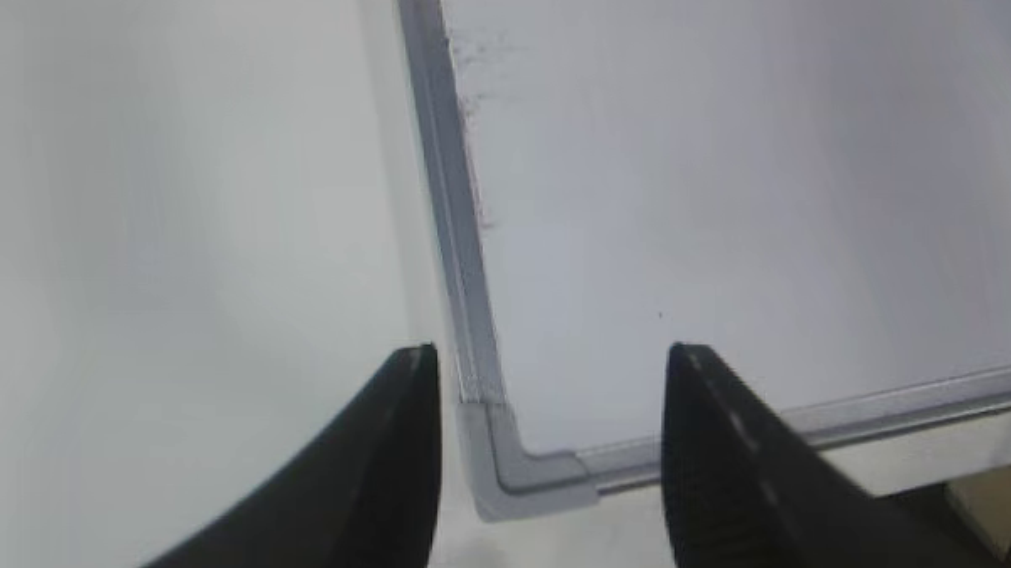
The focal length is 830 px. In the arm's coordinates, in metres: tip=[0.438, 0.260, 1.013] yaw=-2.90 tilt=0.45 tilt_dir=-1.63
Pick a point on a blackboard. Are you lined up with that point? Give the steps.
Blackboard: at (490, 457)
Spot straight below the gripper: (472, 308)
Offset right in the picture ≈ 0.007 m
Offset up in the picture ≈ -0.056 m
Picture right, in the arm's axes = (cos(yaw), sin(yaw)) = (cos(-2.90), sin(-2.90)) = (-0.971, -0.239)
Picture up, in the arm's axes = (-sin(yaw), cos(yaw)) = (0.239, -0.971)
Move = offset right * picture right + offset up * picture up = 0.007 * (-0.971, -0.239) + (-0.056) * (0.239, -0.971) = (-0.020, 0.053) m
New position = tip + move = (0.438, 0.260) + (-0.020, 0.053) = (0.418, 0.313) m
Distance to move = sqrt((-0.020)^2 + 0.053^2) = 0.057 m
Lined up (within 0.02 m)? 0.057 >= 0.02, so no
